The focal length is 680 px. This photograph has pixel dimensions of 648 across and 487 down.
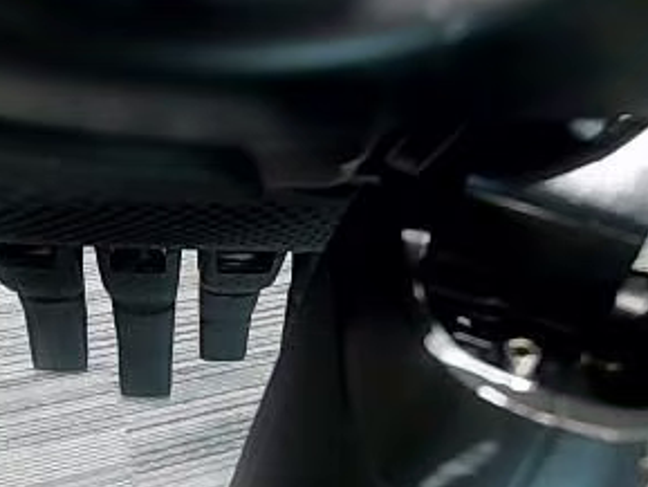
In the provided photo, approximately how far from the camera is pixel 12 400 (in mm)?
551

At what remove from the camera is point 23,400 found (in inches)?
21.85

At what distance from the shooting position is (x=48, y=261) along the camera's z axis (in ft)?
0.376

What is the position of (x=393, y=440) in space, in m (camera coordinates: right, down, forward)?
(0.007, 0.018, 0.063)

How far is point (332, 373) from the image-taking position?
0.224 feet

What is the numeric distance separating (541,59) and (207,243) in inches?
1.93

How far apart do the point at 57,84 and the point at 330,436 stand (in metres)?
0.041

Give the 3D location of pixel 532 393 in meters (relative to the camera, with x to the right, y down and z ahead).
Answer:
(0.018, 0.013, 0.062)

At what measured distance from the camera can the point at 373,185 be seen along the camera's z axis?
7.4 cm

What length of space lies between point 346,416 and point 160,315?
4.28 inches

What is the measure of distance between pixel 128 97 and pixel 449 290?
0.036 m

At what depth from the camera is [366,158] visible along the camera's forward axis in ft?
0.223

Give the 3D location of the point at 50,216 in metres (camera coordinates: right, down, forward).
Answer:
(-0.033, -0.003, 0.079)

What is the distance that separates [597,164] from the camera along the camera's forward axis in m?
0.073

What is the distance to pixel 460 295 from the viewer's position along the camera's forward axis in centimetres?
7.1

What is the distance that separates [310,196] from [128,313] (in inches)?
3.87

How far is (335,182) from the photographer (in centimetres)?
7.2

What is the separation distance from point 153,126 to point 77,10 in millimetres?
11
